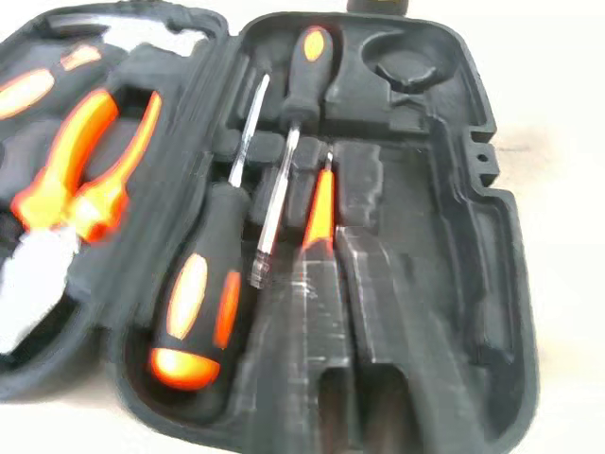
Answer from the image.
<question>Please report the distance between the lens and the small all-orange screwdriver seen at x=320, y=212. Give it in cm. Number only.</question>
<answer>14.3</answer>
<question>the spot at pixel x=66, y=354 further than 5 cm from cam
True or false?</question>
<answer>true</answer>
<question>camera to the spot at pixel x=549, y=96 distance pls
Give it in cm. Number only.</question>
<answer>22.6</answer>
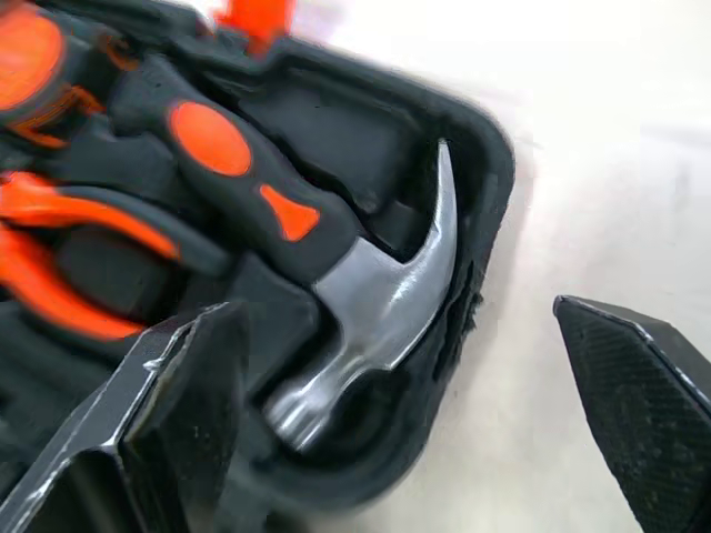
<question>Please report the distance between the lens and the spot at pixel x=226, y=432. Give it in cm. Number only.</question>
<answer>7.9</answer>
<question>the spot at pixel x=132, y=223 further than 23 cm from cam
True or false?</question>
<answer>false</answer>
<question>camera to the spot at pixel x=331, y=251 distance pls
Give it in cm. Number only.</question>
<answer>13.4</answer>
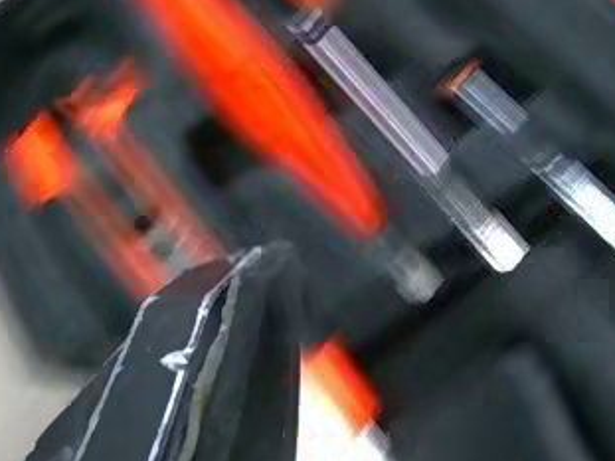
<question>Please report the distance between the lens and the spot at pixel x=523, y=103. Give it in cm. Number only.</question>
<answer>19.6</answer>
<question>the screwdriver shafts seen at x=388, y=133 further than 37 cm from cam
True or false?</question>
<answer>false</answer>
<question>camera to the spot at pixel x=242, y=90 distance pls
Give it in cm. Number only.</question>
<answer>21.1</answer>
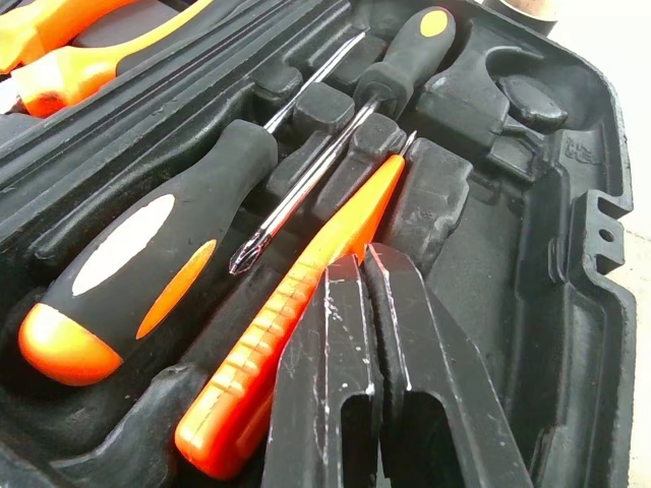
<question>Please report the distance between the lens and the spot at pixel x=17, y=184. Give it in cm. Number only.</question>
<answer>8.7</answer>
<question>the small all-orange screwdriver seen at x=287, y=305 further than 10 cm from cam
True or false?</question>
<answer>false</answer>
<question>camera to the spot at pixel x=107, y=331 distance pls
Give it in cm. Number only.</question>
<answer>7.9</answer>
